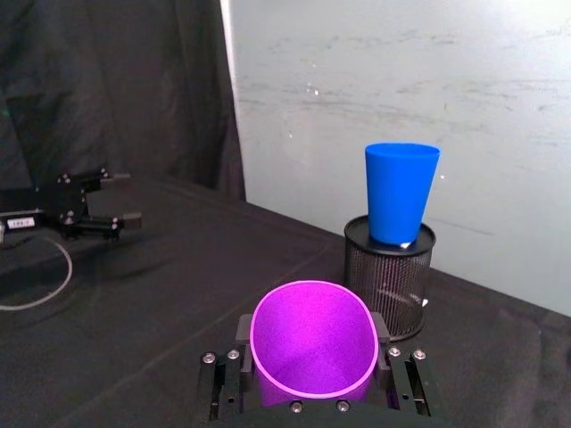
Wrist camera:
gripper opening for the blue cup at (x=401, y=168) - 5 centimetres
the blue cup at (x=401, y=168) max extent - 10 centimetres
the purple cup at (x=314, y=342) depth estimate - 17 centimetres
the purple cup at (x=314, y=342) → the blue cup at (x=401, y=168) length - 17 centimetres
